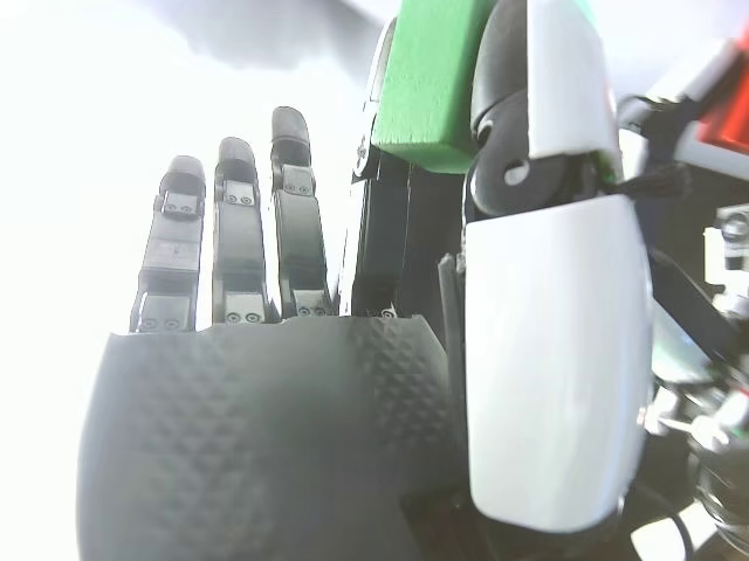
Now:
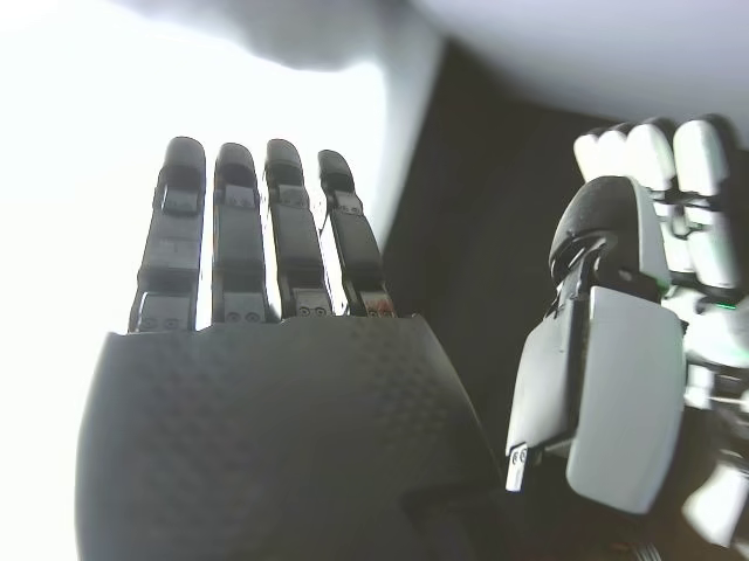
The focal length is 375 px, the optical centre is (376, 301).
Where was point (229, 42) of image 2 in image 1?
[178, 45]
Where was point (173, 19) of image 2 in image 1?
[120, 25]
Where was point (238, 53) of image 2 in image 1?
[187, 55]
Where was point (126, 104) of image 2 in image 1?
[78, 103]
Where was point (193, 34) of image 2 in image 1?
[140, 39]
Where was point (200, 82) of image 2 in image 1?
[150, 82]
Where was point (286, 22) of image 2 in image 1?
[237, 26]
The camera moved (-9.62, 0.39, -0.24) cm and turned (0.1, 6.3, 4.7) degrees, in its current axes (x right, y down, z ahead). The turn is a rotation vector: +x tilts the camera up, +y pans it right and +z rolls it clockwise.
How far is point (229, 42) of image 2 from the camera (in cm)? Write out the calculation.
Match in image 1: (178, 45)
Lens distortion: too large to triangulate
Depth by eye: about 26.9 cm
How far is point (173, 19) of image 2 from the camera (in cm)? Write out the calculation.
Match in image 1: (120, 25)
Lens distortion: too large to triangulate
Depth by eye: about 23.8 cm
